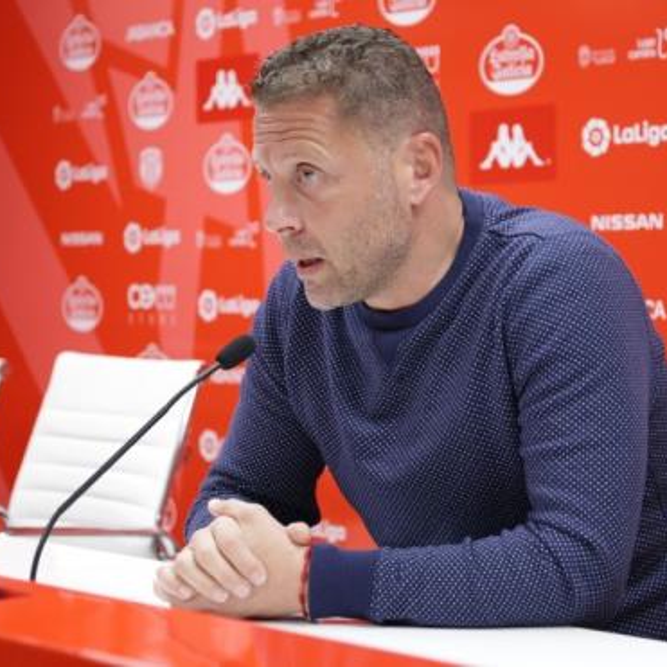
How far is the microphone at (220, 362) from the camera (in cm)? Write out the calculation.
Edges: (251, 334), (30, 564)
True size across the line of sight ≈ 41.6 cm
Size in pixels = sqrt((251 - 30)^2 + (564 - 334)^2) = 319 px
Focal length ≈ 1410 px
Distance from the camera = focal length * true size / size in pixels = 1410 * 41.6 / 319 = 183.9 cm
